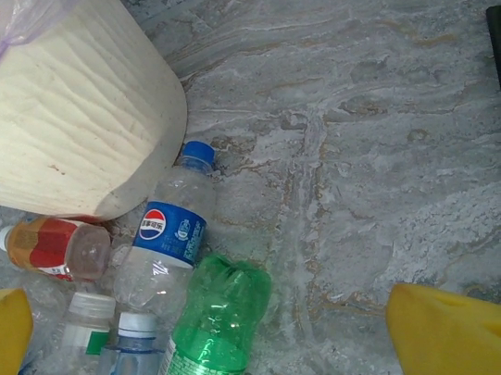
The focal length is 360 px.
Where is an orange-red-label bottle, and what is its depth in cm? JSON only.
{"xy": [51, 246], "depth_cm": 34.4}
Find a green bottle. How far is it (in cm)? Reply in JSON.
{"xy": [219, 325], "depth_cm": 25.3}
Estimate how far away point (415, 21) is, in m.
0.33
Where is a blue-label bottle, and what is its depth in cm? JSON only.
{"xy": [171, 232], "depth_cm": 29.8}
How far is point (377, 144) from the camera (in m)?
0.30
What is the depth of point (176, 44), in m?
0.45
